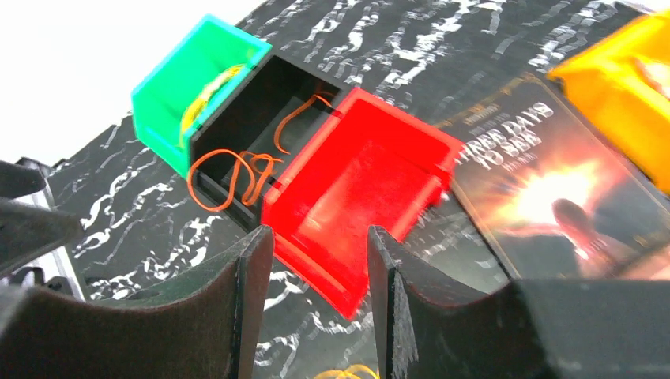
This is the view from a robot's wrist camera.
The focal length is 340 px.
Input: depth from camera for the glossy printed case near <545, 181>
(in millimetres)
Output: 330 mm
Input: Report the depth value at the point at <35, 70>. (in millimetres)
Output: 452 mm
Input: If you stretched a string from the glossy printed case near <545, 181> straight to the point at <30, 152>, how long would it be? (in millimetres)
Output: 703 mm
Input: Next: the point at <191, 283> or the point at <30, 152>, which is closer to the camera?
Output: the point at <191, 283>
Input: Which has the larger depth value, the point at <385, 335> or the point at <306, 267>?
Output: the point at <306, 267>
